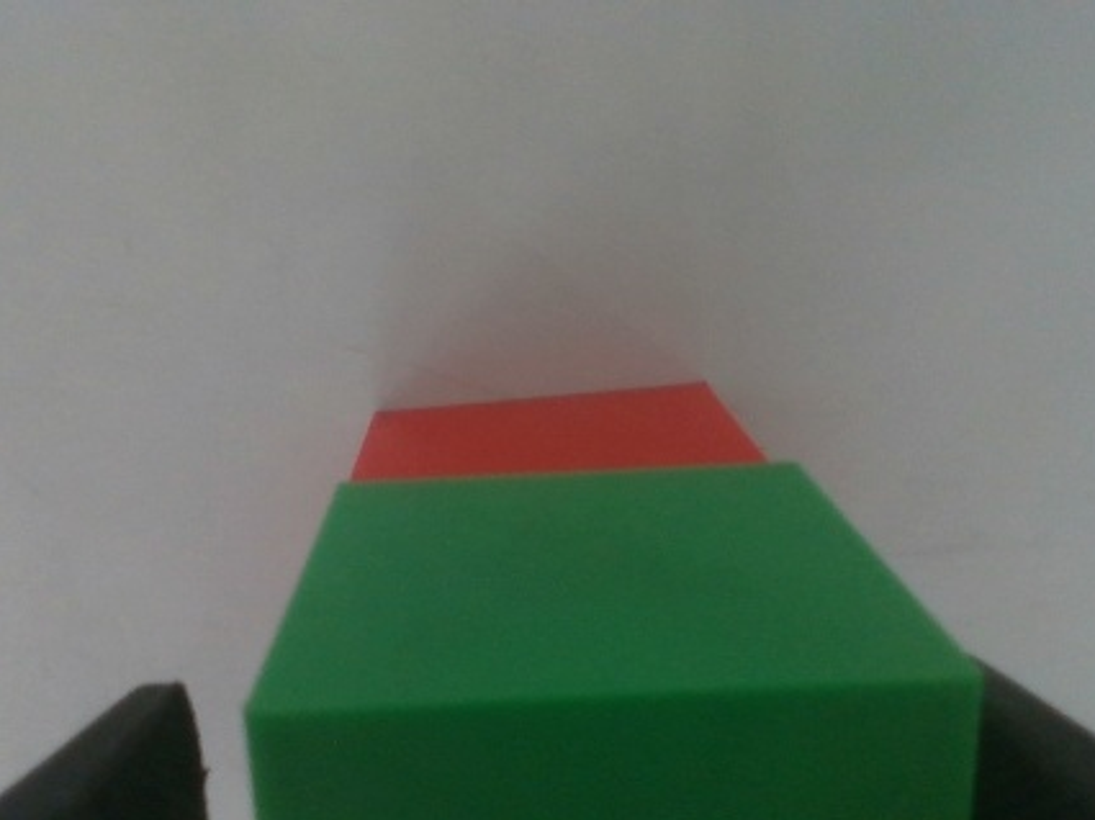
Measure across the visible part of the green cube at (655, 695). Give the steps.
Real size ≈ 5.6 cm
Edges: (253, 695), (978, 695)
Size in the image = 978 − 253 = 725 px
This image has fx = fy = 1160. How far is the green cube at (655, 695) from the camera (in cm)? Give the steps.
Depth = focal length × real size ÷ size in the image = 1160 × 5.6 ÷ 725 = 9.0 cm
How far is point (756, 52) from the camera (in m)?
0.158
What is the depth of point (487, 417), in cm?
16.6
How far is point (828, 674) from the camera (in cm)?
9.0
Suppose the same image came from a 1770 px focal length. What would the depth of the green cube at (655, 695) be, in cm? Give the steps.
Depth = focal length × real size ÷ size in the image = 1770 × 5.6 ÷ 725 = 13.7 cm
